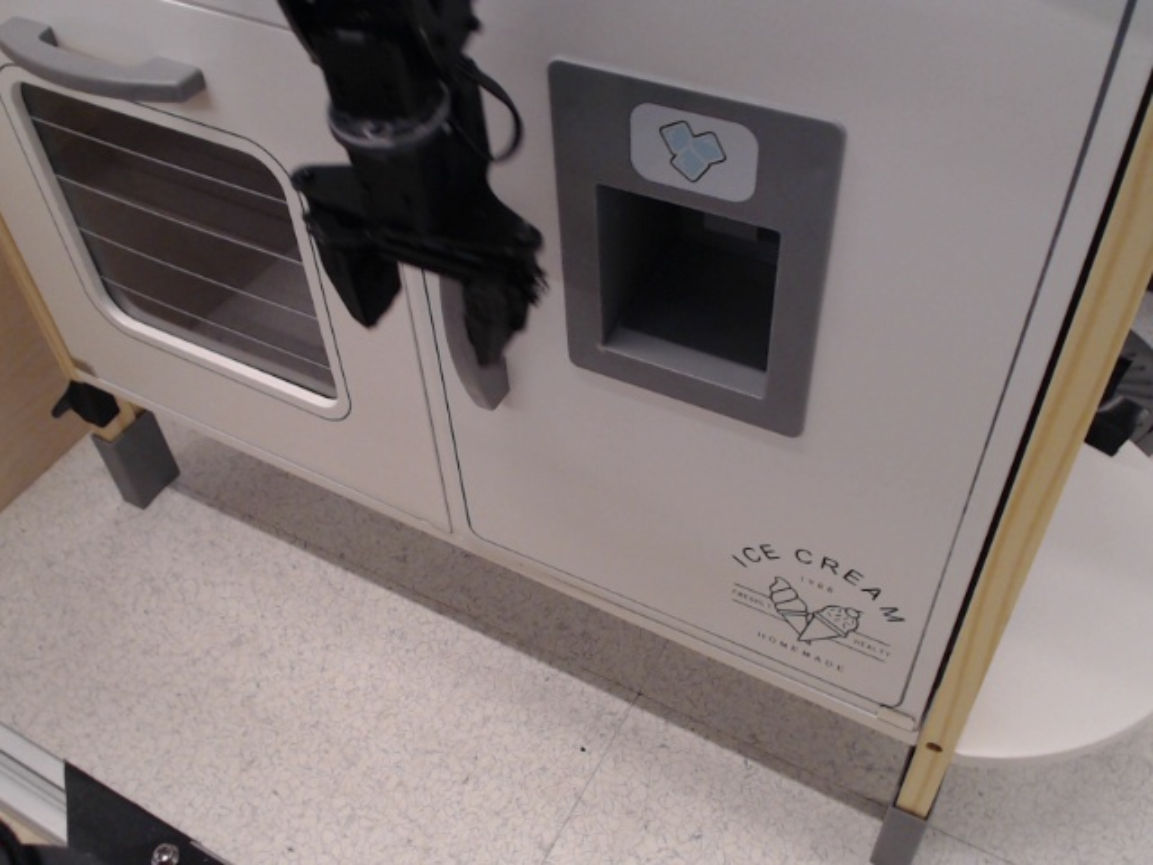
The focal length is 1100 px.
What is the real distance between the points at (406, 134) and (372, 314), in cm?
11.3
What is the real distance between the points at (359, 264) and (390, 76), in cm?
10.6
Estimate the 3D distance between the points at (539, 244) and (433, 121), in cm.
5.6
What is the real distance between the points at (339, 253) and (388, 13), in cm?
10.6
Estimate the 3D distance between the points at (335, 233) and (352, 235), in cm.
0.6
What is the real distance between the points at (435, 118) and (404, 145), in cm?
1.5
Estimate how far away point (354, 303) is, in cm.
43.6
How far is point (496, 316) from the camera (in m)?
0.399
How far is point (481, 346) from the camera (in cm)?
42.0
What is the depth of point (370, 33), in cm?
32.3
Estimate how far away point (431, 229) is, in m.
0.383
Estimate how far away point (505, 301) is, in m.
0.399
